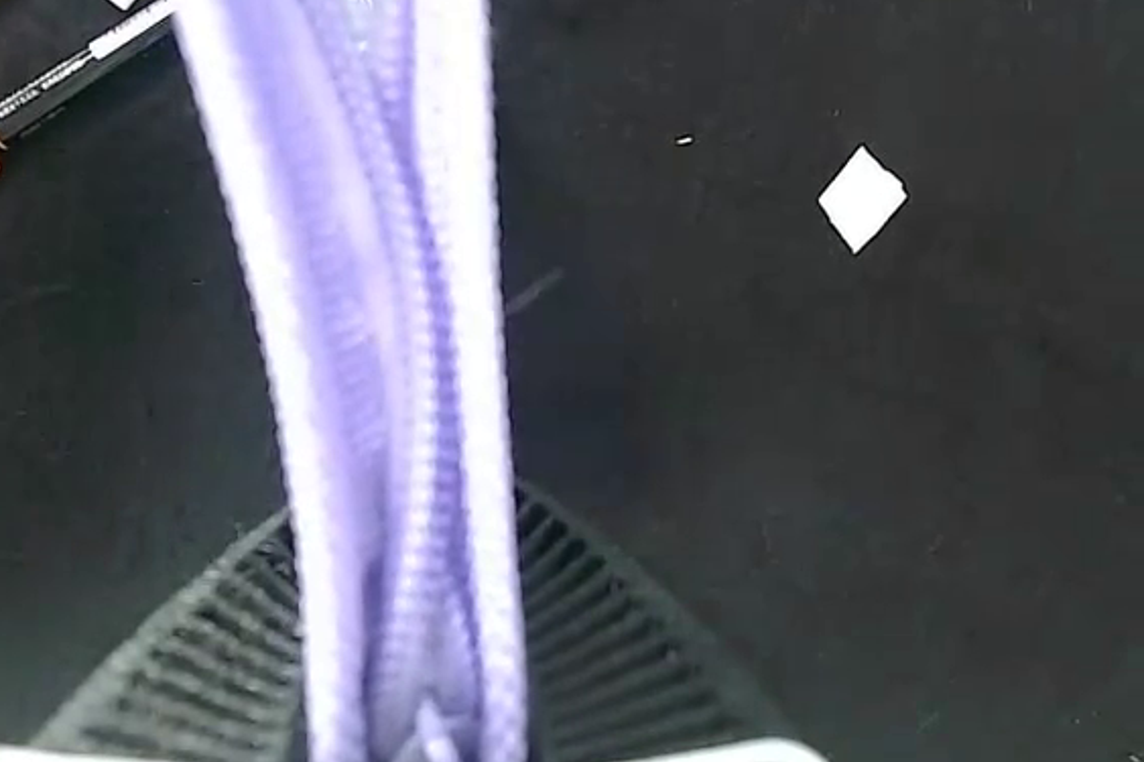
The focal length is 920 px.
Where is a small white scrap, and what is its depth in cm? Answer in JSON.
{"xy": [860, 198], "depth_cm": 27.3}
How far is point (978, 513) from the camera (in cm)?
28.2
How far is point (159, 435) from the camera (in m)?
0.267
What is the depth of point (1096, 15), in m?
0.273
